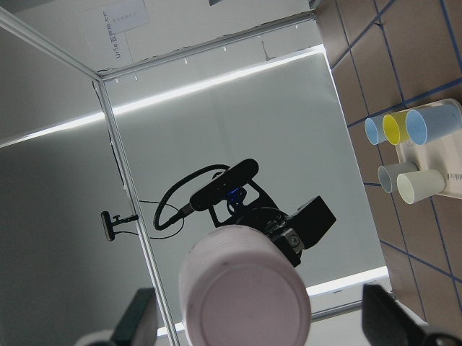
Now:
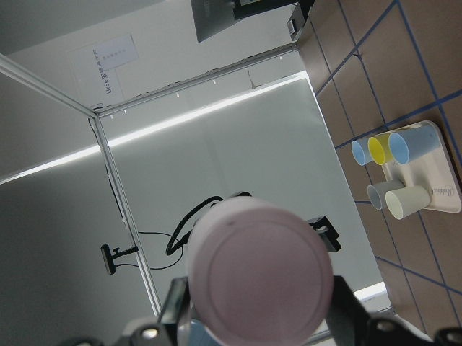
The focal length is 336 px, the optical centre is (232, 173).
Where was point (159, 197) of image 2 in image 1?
[164, 168]
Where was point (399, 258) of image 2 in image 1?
[405, 244]
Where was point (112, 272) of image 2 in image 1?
[111, 238]
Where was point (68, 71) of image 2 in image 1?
[77, 32]
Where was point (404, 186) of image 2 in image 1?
[418, 169]
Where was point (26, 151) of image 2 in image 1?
[32, 113]
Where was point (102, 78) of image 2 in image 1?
[111, 42]
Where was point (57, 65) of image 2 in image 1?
[65, 26]
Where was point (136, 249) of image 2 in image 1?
[137, 218]
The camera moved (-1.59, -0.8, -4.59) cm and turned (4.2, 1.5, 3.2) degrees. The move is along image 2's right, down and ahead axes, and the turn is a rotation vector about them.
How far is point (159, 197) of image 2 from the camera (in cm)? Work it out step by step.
Same point in image 1: (164, 168)
Lens distortion: small
Corrected for the turn = (164, 168) rotated by (-4.2, -1.5, -3.2) degrees = (155, 197)
Parallax in x = 155 - 159 = -4 px, too small to triangulate
Estimated depth ≈ 242.5 cm
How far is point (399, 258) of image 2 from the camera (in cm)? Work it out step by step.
Same point in image 1: (405, 244)
Lens distortion: small
Corrected for the turn = (405, 244) rotated by (-4.2, -1.5, -3.2) degrees = (401, 259)
Parallax in x = 401 - 399 = 2 px, too small to triangulate
Estimated depth ≈ 116.0 cm
